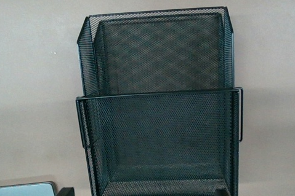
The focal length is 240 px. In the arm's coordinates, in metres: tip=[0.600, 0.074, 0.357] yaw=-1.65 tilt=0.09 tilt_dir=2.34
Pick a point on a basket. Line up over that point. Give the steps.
Basket: pixel (157, 114)
Going straight down, the gripper lands at: (165, 106)
Gap right in the image ≈ -0.018 m
Gap up in the image ≈ -0.017 m
Image right, in the arm's axes = (cos(yaw), sin(yaw)) = (cos(-1.65), sin(-1.65)) = (-0.079, -0.997)
Image up, in the arm's axes = (-sin(yaw), cos(yaw)) = (0.997, -0.079)
Move = gap right × image right + gap up × image up = -0.018 × (-0.079, -0.997) + (-0.017) × (0.997, -0.079) = (-0.016, 0.019) m
New position = tip + move = (0.600, 0.074) + (-0.016, 0.019) = (0.584, 0.093) m
Distance to move = √((-0.016)² + 0.019²) = 0.025 m
Lined up to begin with (within 0.02 m)? 0.025 ≥ 0.02, so no
